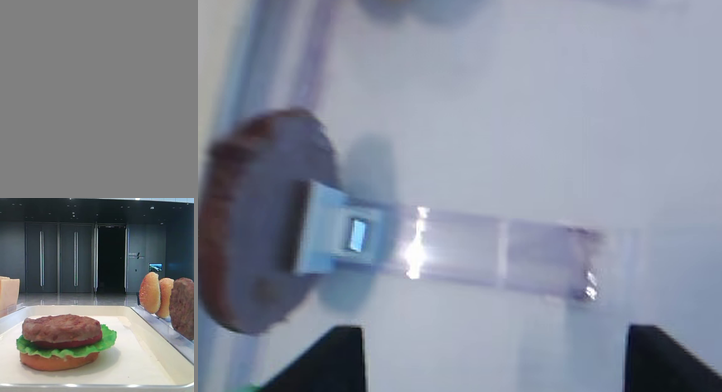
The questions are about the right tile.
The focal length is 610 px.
### Depth estimate for the standing patty located at (259, 237), please.
21.9 centimeters

### Does reaching the standing patty located at (259, 237) mean moving the hand left or right?
left

